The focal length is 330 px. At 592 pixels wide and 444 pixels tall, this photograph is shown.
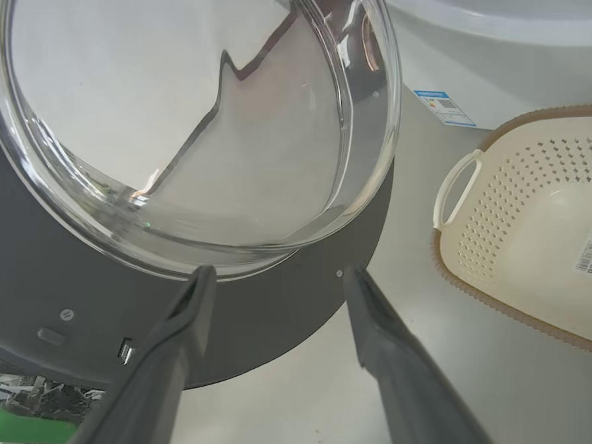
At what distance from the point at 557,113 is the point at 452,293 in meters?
0.271

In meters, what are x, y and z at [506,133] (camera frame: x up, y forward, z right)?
(0.111, 0.419, 0.263)

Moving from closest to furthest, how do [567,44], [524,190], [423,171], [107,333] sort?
[107,333] < [567,44] < [524,190] < [423,171]

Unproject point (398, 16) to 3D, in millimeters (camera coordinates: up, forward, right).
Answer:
(247, 391, 122)

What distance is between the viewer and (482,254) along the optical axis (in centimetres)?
43.4

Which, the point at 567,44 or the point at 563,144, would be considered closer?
the point at 567,44

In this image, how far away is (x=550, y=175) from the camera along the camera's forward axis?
1.459 feet

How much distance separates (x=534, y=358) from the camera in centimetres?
40.0

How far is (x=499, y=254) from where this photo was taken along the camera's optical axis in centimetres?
45.6

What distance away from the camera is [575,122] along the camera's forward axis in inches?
15.30

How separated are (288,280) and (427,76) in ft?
1.274

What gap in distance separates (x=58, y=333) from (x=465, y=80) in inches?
20.91

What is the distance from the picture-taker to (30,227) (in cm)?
17.2

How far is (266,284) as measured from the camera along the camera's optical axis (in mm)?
264

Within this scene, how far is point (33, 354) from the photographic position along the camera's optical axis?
168 mm

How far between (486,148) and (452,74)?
116 mm

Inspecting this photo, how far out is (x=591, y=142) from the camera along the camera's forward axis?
39.8 centimetres

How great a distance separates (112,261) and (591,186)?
1.763 ft

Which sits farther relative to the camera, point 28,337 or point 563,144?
point 563,144

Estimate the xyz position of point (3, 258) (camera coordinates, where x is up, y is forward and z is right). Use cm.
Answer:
(-2.1, 16.4, -16.4)

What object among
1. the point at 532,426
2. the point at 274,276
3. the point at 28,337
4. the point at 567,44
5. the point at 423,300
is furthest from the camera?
the point at 423,300

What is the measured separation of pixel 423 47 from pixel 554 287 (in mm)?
342

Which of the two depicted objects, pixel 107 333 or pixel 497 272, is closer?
pixel 107 333
